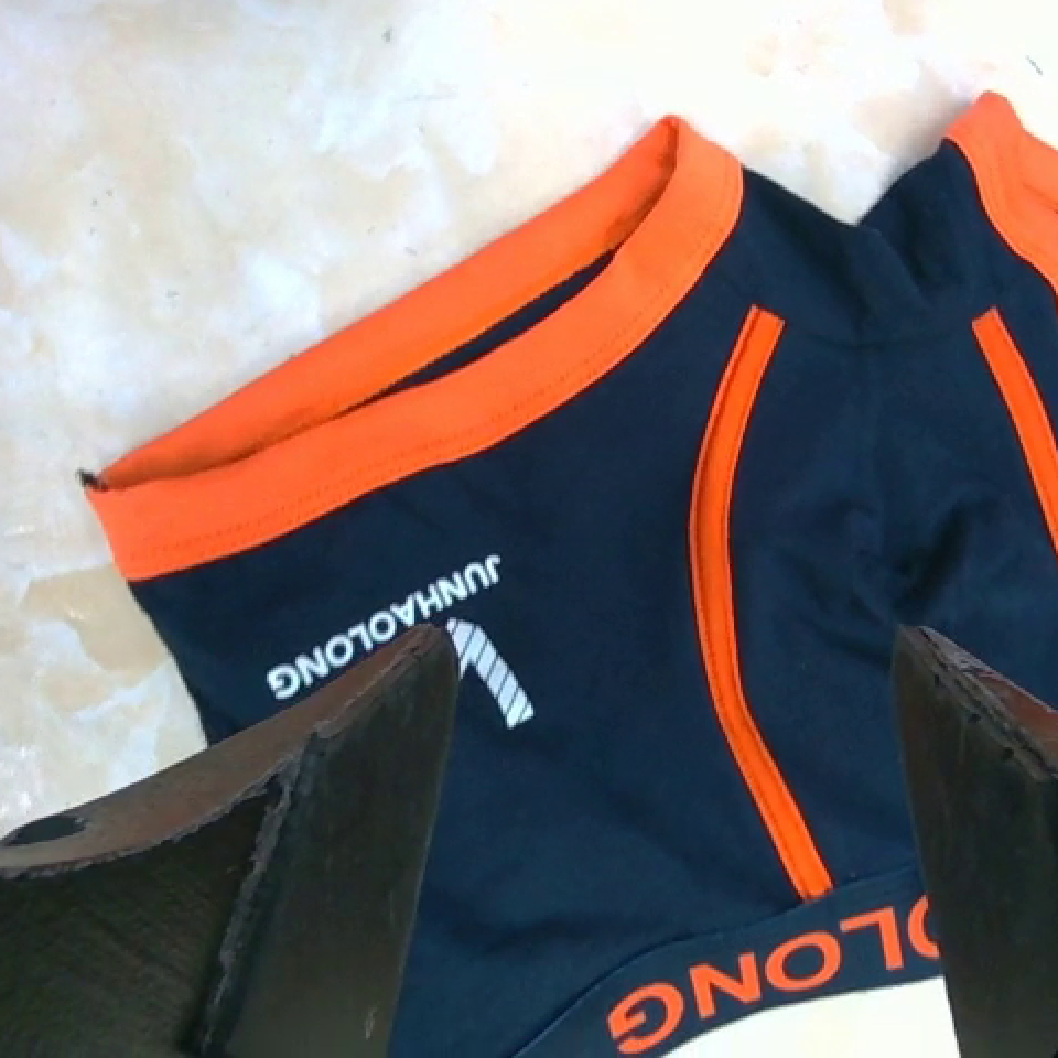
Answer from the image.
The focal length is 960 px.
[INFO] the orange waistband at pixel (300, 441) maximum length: 16.5 cm
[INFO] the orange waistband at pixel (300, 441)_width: 3.9 cm
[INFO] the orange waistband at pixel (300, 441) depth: 21.3 cm
